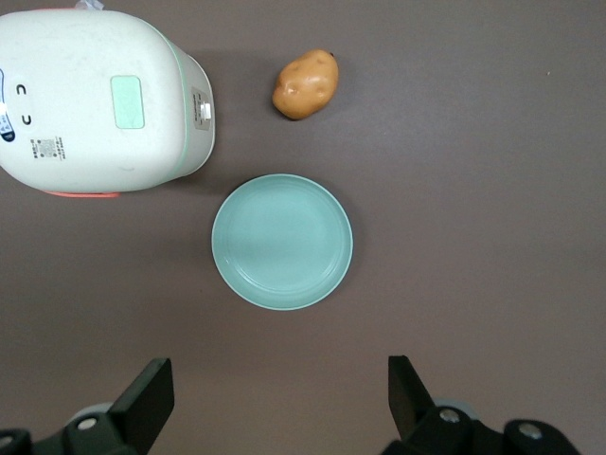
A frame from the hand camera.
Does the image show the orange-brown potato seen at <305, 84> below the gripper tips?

No.

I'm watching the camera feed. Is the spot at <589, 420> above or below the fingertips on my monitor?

The spot at <589, 420> appears below the fingertips in the 2D image.

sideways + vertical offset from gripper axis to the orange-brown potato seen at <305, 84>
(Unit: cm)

You'd move 0.6 centimetres right and 18.6 centimetres up.

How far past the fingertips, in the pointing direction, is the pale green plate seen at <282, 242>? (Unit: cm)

I'd say 37.1 centimetres.

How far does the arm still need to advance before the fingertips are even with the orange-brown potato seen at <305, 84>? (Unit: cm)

About 30.4 centimetres, forward only.

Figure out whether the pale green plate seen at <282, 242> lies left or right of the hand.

Easy: left.

